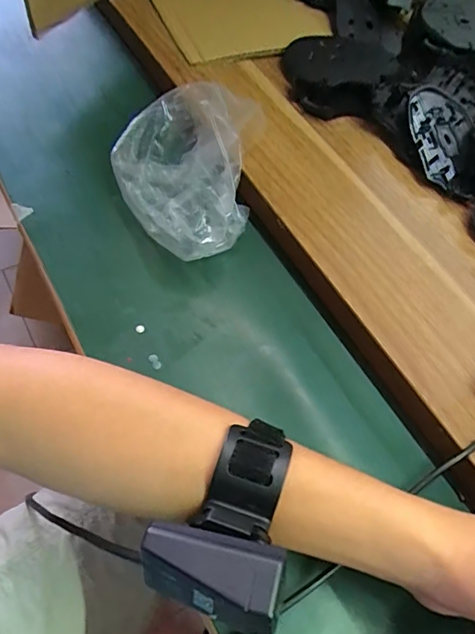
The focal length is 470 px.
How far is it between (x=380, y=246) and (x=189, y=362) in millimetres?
183

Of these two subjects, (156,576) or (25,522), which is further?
(25,522)

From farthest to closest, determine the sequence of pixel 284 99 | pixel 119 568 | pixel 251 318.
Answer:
pixel 284 99, pixel 119 568, pixel 251 318

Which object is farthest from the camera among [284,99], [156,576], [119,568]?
[284,99]

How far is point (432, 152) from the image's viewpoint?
0.43 metres

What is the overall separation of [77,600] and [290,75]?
0.53m

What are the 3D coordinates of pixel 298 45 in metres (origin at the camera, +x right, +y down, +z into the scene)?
(0.064, -0.283, 0.494)

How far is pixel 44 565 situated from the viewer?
1.261ft

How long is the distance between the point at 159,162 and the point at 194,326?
5.52 inches

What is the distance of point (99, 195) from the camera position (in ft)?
1.33

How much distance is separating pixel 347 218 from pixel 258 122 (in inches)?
5.31

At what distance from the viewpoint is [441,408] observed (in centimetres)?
32.2

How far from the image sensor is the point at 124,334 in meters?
0.34

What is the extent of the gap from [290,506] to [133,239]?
0.24 metres

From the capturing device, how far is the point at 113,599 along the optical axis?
42.5 centimetres

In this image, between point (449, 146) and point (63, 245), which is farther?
point (449, 146)

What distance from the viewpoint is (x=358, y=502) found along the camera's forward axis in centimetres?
23.7

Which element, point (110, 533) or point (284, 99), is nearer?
point (110, 533)

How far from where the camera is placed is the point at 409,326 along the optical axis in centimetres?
34.9

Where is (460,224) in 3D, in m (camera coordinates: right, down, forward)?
(0.197, -0.082, 0.417)

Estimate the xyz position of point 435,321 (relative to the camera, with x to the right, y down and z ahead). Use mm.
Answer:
(149, 4, 354)

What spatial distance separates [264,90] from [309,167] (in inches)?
4.38

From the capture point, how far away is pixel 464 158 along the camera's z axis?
0.43 metres
